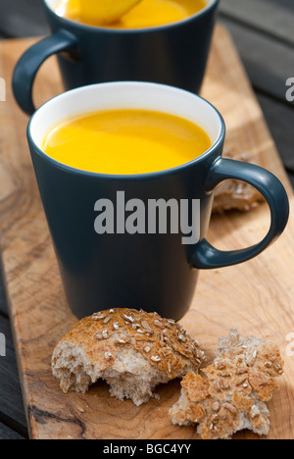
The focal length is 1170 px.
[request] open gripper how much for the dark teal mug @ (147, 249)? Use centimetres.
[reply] 10.2 centimetres.
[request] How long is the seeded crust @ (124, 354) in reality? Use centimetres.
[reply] 6.7 centimetres.
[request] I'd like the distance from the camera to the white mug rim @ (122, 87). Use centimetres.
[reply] 57.8 centimetres.
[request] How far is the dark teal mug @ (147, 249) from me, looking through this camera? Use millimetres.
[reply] 535 millimetres.
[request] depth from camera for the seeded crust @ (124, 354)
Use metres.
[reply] 0.522 metres.
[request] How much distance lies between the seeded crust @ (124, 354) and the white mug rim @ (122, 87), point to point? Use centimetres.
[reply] 13.8 centimetres.
